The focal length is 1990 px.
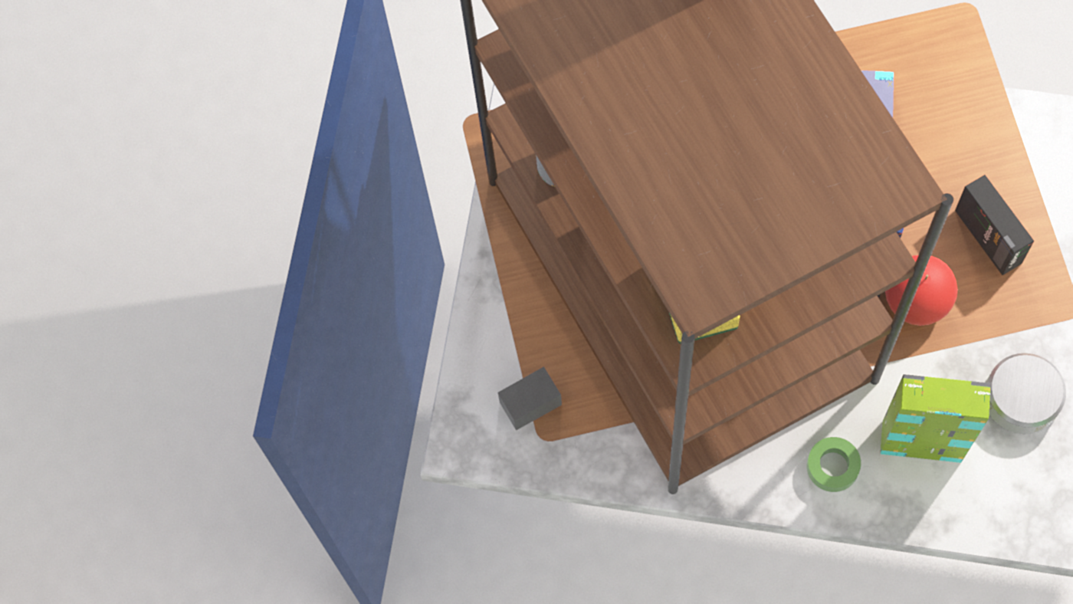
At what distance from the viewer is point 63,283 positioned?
128.84 inches

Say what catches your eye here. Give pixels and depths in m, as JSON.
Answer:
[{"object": "box", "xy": [934, 418], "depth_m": 2.043}, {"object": "block", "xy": [529, 398], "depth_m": 2.189}]

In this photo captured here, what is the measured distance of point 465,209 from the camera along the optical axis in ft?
10.787

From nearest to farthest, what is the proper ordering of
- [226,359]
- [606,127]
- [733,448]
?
1. [606,127]
2. [733,448]
3. [226,359]

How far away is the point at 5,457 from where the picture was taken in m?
3.176

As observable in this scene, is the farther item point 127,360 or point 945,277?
point 127,360

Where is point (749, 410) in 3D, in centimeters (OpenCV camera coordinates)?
(23.5, 12.0, 219.8)

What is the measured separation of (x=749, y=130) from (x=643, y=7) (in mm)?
153

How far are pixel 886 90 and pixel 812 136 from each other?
59.0 centimetres

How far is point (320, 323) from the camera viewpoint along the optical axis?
2302 millimetres

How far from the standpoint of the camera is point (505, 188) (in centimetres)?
229.9

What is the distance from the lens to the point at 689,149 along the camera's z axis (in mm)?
1752

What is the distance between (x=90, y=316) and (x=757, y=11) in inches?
68.86

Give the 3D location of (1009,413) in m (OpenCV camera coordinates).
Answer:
(0.514, 0.121, 2.167)

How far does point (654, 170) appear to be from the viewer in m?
1.747

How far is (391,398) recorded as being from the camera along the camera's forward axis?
2895 millimetres

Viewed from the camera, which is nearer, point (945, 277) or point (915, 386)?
point (915, 386)

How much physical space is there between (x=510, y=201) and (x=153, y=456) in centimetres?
110.8
